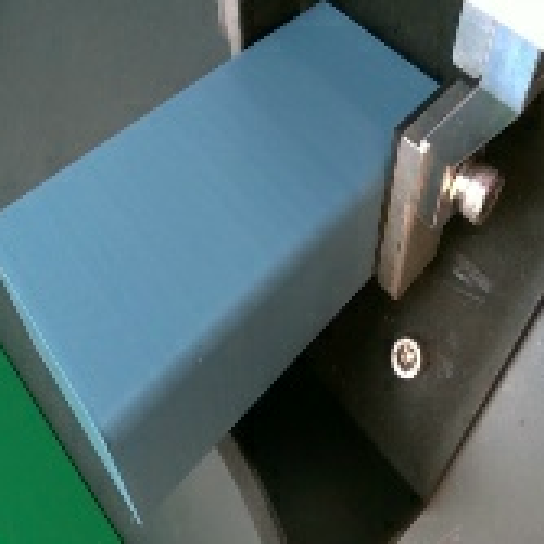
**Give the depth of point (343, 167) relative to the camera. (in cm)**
Around 12.3 centimetres

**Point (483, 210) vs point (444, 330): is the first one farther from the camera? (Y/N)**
N

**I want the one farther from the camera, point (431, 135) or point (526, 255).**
Point (526, 255)

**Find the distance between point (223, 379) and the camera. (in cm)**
Around 10.9 centimetres

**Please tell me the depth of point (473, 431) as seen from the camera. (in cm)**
Around 14.7 centimetres

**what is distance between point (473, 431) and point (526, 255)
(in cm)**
Around 4.2 centimetres

